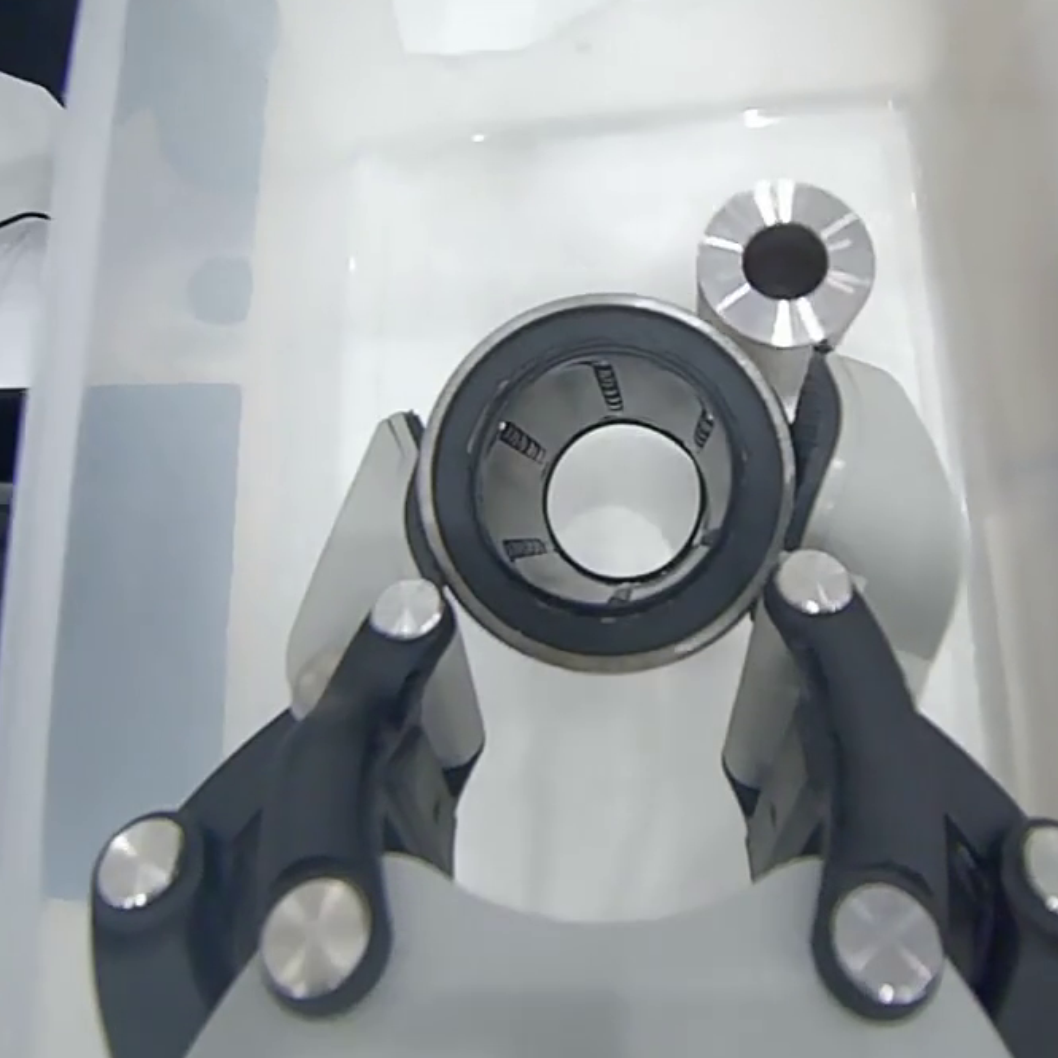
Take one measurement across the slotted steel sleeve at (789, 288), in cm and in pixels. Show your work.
Physical size: about 3.7 cm
Edges: (705, 231), (848, 328)
Size in pixels = sqrt((848 - 705)^2 + (328 - 231)^2) = 173 px
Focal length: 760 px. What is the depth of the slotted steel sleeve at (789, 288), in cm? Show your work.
Distance from the camera = focal length * physical size / size in pixels = 760 * 3.7 / 173 = 16.3 cm
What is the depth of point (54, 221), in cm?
13.1
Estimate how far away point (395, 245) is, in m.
0.230
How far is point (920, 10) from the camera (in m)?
0.189
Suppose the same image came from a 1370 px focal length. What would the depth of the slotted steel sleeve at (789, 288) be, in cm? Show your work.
Distance from the camera = focal length * physical size / size in pixels = 1370 * 3.7 / 173 = 29.3 cm
